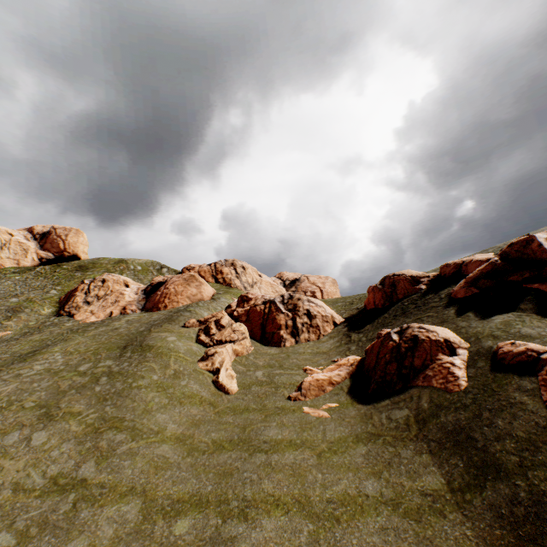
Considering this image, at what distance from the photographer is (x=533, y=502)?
7.12 metres

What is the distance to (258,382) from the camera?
19609mm

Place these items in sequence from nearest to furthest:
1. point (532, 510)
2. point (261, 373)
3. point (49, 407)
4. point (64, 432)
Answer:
1. point (532, 510)
2. point (64, 432)
3. point (49, 407)
4. point (261, 373)

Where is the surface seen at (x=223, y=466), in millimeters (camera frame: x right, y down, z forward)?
(-2138, 8242, 11695)

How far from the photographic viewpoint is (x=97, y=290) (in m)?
40.7

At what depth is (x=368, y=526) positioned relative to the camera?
8.12 m

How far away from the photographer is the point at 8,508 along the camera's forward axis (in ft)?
34.0

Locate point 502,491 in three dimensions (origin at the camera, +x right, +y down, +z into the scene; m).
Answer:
(6.45, 6.14, 7.69)

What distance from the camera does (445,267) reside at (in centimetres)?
2453

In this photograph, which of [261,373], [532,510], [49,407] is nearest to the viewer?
[532,510]

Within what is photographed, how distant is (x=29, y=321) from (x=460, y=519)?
1797 inches

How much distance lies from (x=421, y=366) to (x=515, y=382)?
4.05 meters

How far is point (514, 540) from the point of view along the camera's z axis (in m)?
6.71

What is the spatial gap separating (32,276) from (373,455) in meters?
66.8

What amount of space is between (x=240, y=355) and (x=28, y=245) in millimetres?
65912

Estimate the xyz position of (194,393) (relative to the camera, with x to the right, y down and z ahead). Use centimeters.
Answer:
(-505, 766, 1745)

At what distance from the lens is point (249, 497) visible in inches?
387

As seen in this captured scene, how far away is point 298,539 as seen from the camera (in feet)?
26.6

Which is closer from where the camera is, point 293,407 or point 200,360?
point 293,407

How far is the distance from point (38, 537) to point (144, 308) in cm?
2952

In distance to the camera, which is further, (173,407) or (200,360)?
(200,360)

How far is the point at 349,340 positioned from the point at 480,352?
39.7 ft

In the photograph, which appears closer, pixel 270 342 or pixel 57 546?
pixel 57 546
